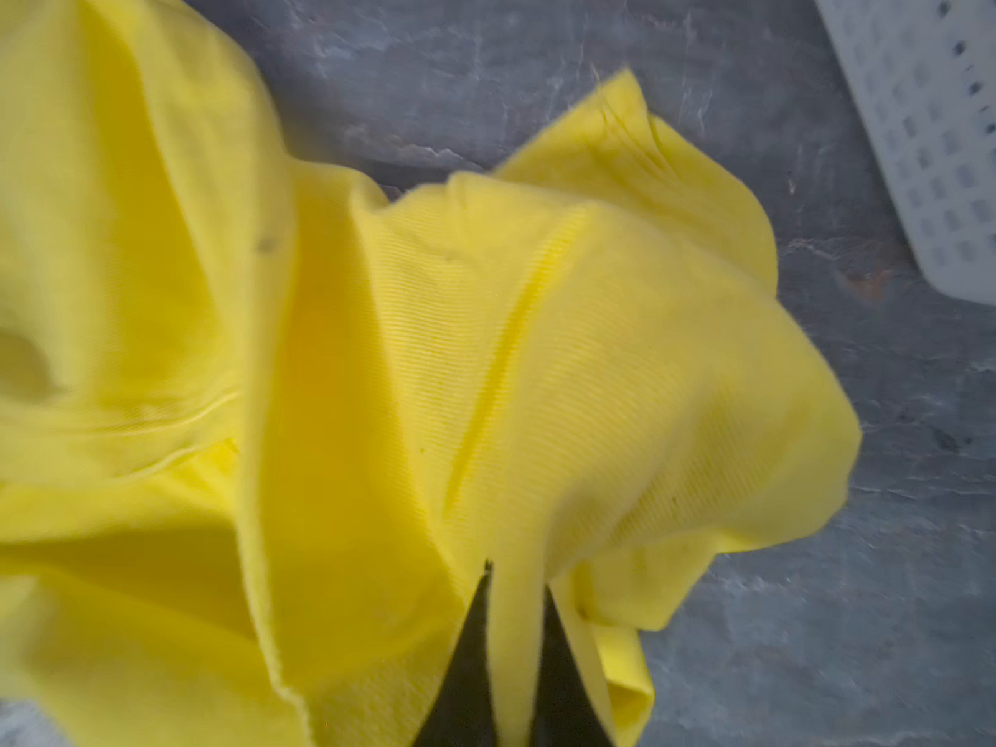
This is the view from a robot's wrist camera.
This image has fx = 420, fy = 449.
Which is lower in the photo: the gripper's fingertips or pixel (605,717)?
Pixel (605,717)
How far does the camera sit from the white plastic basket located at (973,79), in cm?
12.3 centimeters
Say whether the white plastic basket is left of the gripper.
No
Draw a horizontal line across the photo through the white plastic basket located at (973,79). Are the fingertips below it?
Yes
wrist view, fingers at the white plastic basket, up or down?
Up
